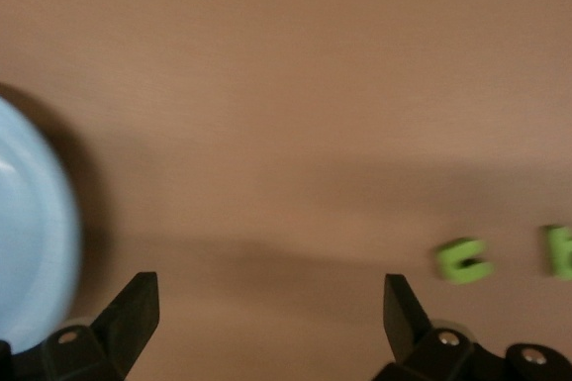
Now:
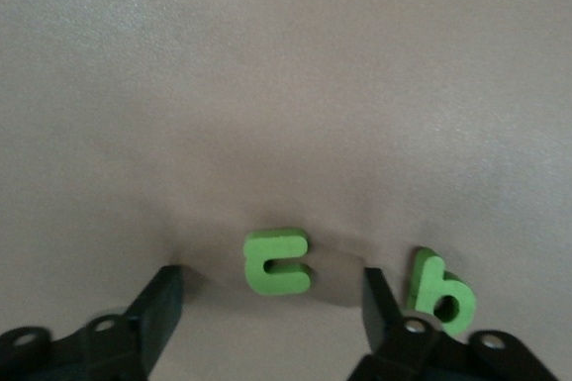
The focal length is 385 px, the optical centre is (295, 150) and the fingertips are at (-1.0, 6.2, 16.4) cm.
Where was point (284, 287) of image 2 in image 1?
[477, 274]
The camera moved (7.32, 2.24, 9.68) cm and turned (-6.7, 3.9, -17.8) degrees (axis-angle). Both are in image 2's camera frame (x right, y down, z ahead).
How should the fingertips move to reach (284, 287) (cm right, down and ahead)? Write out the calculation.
Match in image 1: (477, 274)
Lens distortion: small
Without the rotation = (477, 274) rotated by (6.7, -3.9, 17.8) degrees = (404, 266)
Shift in x = 404 − 284 = 120 px
Pixels from centre = 404 − 295 = 109 px
Depth = (focal length × move right − pixels from centre × move ahead) / shift = (385 × 7.32 − 109 × 9.68) / 120 = (2818.2 − 1055.12) / 120 = 1763.08 / 120 = 14.7 cm
Right of the camera = (x − centre x) × depth / focal length = (284 − 295) × 14.7 / 385 = -0.4 cm
Down from the camera = (y − centre y) × depth / focal length = (287 − 150) × 14.7 / 385 = 5.2 cm
Offset = (right, down, depth) − fingertips = (-0.4, 5.2, 14.7) − (-1.0, 6.2, 16.4) = (0.6, -1.0, -1.7) cm
If I closed now, would that point be between the fingertips? maybe
